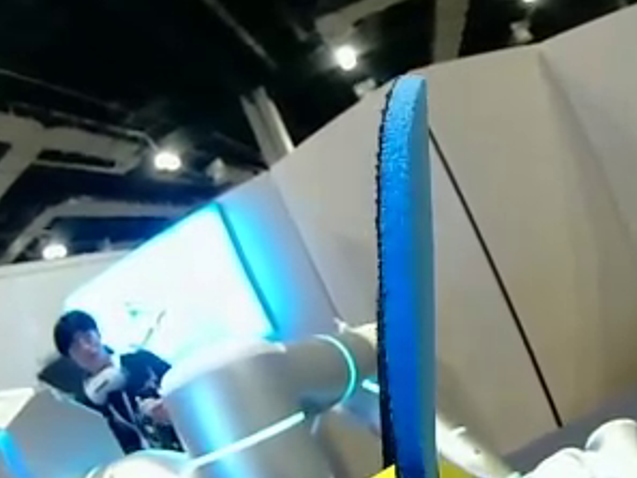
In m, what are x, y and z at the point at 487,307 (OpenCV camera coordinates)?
(0.648, 0.260, 1.635)

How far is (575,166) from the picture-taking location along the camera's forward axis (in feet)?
5.644

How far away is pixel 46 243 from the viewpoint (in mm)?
5110

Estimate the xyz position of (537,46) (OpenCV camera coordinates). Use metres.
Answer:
(0.946, -0.933, 1.782)

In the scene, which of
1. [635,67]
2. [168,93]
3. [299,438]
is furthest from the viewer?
[168,93]

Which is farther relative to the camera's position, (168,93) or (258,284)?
(168,93)

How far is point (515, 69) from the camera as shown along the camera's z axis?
174.2 centimetres

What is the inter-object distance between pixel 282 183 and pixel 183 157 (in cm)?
383.4

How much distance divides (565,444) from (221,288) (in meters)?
1.581

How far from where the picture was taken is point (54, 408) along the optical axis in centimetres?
46.9

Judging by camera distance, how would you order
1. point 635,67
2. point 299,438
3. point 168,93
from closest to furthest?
point 299,438
point 635,67
point 168,93

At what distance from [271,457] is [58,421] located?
0.309 metres

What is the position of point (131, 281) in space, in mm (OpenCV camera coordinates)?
(-915, 177, 2060)

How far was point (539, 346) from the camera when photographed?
1593 mm

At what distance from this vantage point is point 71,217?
5.219 metres

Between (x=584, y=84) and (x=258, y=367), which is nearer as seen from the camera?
(x=258, y=367)

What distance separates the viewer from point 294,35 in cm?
491.7

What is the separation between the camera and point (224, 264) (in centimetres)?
203.0

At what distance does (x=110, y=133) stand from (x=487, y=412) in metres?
5.084

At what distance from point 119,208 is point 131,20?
2399 mm

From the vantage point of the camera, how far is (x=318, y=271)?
212.1 centimetres

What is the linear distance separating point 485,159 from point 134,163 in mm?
4787
